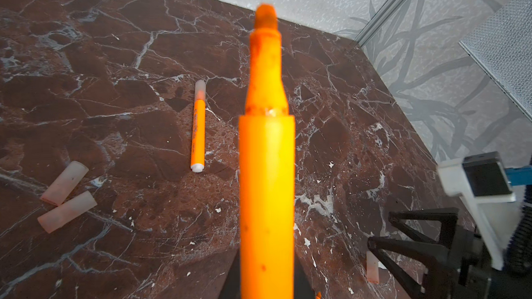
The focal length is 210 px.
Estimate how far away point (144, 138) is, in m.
0.25
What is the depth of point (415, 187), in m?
0.47
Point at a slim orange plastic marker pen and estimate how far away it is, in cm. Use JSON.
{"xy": [266, 124], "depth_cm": 5.2}
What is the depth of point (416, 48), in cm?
66.5
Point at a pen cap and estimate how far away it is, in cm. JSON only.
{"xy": [199, 86], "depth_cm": 31.0}
